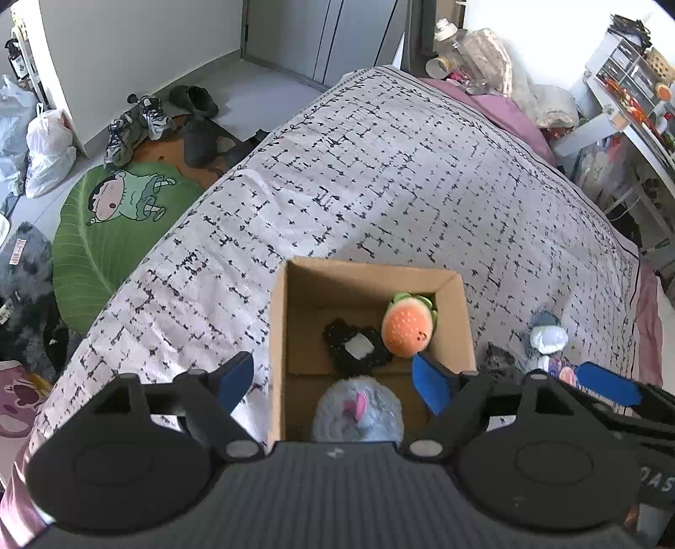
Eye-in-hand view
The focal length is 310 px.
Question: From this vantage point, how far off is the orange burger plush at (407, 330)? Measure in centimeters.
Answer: The range from the camera to the orange burger plush at (407, 330) is 29.3 cm.

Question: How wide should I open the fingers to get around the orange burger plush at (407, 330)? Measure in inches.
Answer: The real width of the orange burger plush at (407, 330) is roughly 2.0 in.

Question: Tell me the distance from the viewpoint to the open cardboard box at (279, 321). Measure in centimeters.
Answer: The open cardboard box at (279, 321) is at a depth of 23.1 cm.

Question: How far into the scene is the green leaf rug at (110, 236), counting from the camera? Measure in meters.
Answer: The camera is separated from the green leaf rug at (110, 236) by 0.789 m.

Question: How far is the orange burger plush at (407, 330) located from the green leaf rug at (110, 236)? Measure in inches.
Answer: From the orange burger plush at (407, 330) to the green leaf rug at (110, 236) it is 36.7 in.

